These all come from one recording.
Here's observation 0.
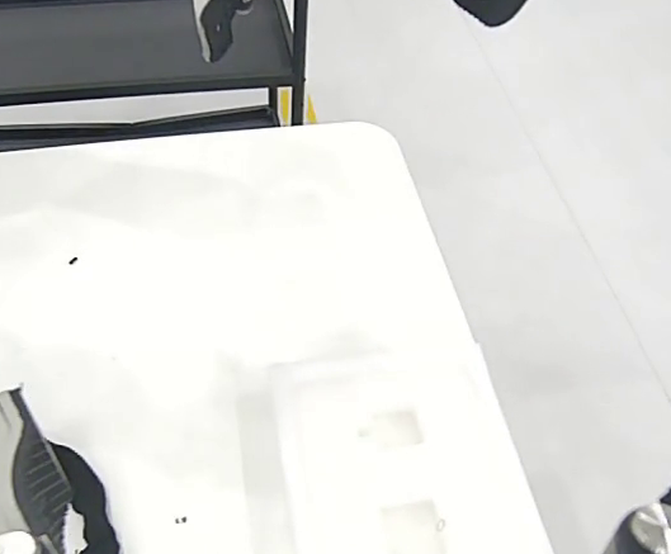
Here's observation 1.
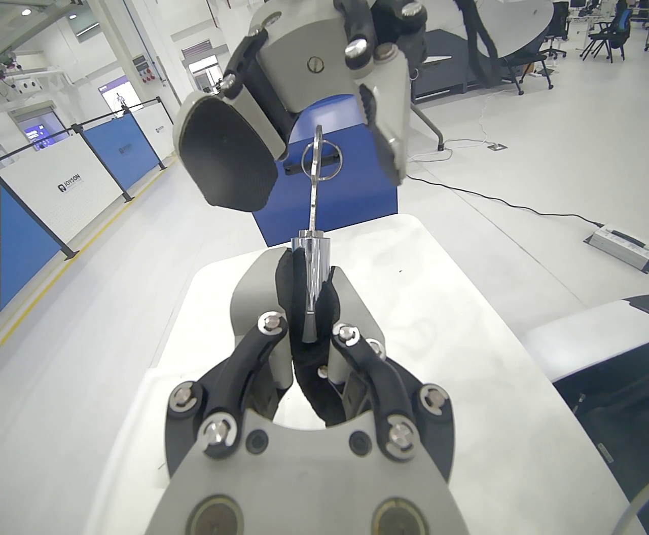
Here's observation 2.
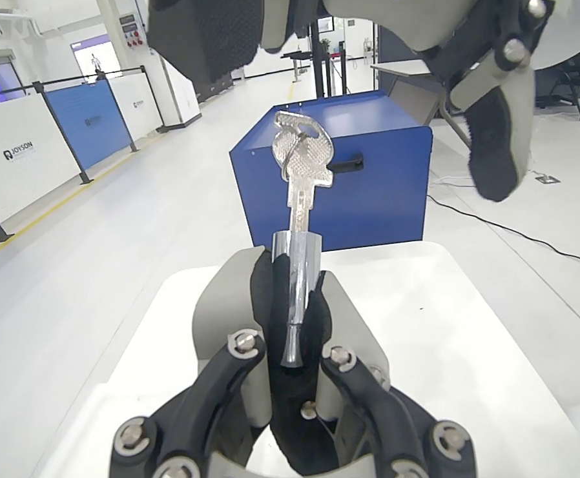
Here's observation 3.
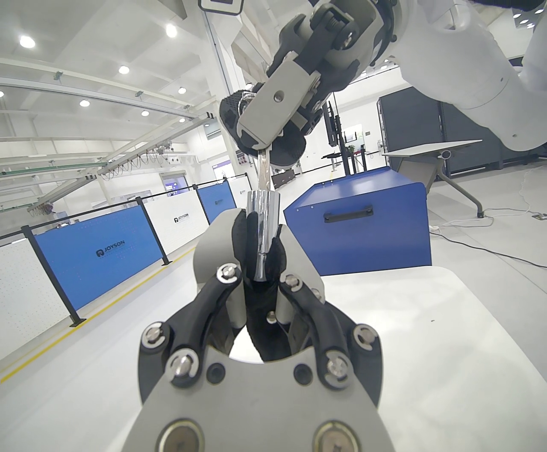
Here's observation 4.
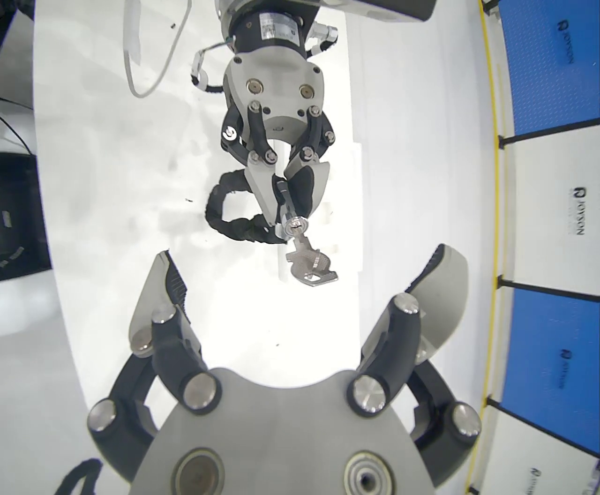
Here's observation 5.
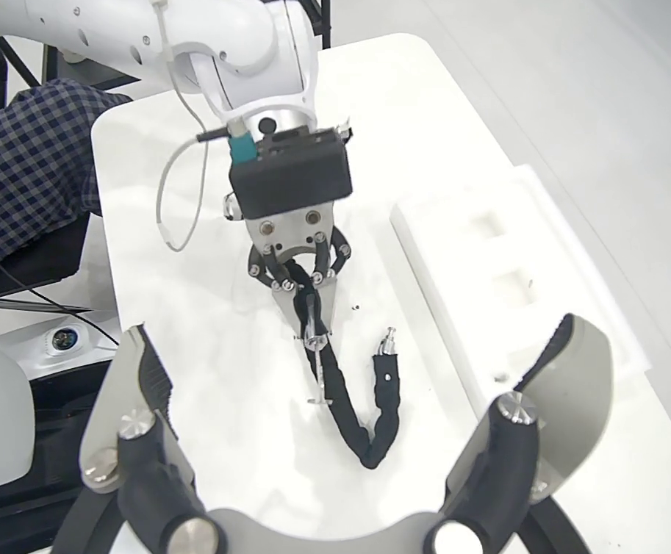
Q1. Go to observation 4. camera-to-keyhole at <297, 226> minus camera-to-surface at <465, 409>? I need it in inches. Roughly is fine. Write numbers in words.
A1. four inches

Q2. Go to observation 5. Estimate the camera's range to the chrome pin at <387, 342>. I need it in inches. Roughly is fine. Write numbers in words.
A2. seventeen inches

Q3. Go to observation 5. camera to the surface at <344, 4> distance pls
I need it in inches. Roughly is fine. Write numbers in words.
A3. sixty-seven inches

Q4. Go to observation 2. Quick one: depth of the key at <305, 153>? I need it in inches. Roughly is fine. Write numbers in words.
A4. six inches

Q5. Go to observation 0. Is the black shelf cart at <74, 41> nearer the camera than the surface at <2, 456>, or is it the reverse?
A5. the surface at <2, 456>

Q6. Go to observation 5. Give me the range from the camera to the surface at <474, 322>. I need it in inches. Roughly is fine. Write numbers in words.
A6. sixteen inches

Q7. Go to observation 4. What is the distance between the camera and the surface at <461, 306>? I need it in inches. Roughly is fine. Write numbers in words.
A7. three inches

